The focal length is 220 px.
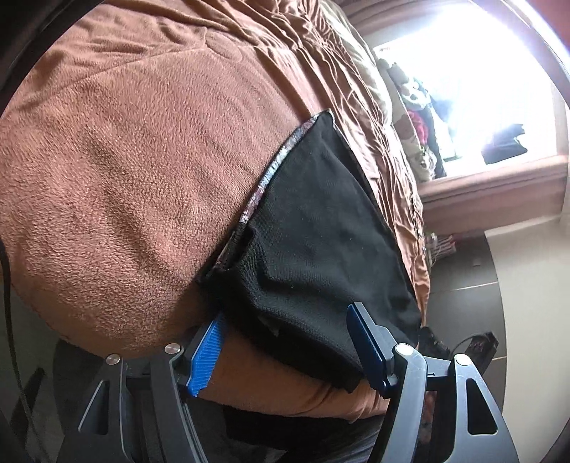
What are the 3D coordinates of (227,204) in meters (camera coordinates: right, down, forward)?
(-0.039, -0.028, 0.140)

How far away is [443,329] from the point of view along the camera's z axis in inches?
54.20

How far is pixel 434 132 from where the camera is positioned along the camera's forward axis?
4.450 feet

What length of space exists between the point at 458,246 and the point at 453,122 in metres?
1.25

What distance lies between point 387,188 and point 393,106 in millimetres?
1152

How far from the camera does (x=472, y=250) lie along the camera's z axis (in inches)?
62.06

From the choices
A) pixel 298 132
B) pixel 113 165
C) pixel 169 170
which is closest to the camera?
pixel 113 165

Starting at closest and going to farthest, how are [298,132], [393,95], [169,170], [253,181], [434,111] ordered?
1. [169,170]
2. [253,181]
3. [298,132]
4. [393,95]
5. [434,111]

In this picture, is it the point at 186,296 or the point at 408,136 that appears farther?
the point at 408,136

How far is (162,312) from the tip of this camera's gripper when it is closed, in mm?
72

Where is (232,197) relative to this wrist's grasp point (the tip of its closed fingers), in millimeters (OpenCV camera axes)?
(-37, -68, 14)

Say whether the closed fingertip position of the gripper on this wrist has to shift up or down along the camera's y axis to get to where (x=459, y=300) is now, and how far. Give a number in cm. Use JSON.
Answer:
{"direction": "down", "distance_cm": 43.2}

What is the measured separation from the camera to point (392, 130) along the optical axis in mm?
1168

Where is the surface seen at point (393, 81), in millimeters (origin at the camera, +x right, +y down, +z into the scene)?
(750, -1166, 1075)

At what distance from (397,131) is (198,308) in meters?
1.75

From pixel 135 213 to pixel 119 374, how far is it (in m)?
0.07

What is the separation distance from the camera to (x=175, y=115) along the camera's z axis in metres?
0.11

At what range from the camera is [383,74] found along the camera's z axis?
1037 millimetres

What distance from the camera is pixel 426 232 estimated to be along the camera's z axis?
169.9cm

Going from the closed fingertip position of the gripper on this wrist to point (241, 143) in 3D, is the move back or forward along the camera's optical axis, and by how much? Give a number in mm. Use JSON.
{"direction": "forward", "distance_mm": 30}

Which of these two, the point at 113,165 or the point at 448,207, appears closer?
the point at 113,165

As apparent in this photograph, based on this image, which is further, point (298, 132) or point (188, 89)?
point (298, 132)

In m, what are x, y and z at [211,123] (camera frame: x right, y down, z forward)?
(-0.056, -0.092, 0.138)

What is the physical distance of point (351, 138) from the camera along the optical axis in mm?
439

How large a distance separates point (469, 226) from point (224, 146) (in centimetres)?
228.5

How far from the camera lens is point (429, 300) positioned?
1631mm

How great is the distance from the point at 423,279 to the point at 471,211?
52.45 inches
